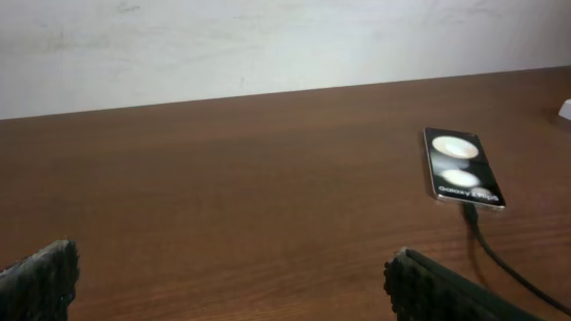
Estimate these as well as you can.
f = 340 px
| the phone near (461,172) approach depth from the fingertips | 291 mm. |
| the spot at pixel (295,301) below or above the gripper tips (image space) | Below. |
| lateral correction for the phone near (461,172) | Right. |
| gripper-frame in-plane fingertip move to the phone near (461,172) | 278 mm right, 143 mm down. |
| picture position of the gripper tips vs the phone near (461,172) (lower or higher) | Lower. |
